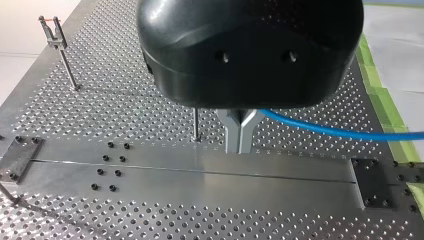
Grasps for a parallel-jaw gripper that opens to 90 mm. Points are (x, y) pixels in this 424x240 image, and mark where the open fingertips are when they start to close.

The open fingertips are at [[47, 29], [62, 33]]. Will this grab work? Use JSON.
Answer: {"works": false, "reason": "too_narrow"}

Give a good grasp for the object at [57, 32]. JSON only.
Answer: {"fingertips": [[41, 41], [64, 25]]}

